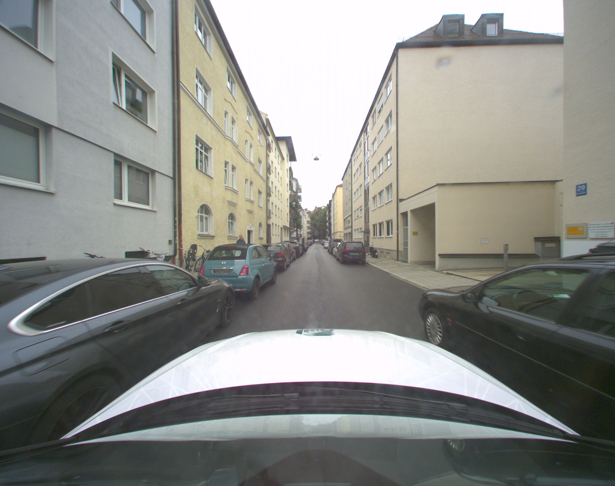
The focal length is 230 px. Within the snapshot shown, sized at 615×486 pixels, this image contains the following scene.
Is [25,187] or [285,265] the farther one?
[285,265]

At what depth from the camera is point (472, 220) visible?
10807mm

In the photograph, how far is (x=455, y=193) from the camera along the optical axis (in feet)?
35.7

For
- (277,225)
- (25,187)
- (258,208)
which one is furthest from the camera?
(277,225)

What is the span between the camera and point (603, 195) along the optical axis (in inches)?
185

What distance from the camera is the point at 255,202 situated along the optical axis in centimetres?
2209

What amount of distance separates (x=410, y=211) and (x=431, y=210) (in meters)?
1.31

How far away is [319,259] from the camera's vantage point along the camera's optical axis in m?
19.0

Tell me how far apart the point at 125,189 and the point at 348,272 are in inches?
367

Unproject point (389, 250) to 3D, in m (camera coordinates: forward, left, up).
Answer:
(18.29, -6.18, -0.67)

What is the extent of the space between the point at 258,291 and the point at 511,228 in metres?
11.7

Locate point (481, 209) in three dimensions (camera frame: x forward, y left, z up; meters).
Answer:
(10.80, -7.94, 1.47)

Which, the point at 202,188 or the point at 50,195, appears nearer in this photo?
the point at 50,195

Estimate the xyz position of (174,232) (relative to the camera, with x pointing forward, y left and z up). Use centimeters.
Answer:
(912, 542, 36)

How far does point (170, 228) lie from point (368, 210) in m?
20.7

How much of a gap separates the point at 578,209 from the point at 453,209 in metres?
5.85

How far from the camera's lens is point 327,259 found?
19.6 meters

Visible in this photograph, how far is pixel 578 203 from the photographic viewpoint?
5164mm

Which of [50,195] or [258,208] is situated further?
[258,208]

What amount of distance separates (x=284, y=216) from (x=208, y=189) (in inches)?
1098

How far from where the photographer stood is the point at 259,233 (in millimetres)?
24177

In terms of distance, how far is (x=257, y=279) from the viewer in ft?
20.8

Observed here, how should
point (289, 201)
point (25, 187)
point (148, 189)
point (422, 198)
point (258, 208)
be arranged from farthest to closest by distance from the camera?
point (289, 201) → point (258, 208) → point (422, 198) → point (148, 189) → point (25, 187)
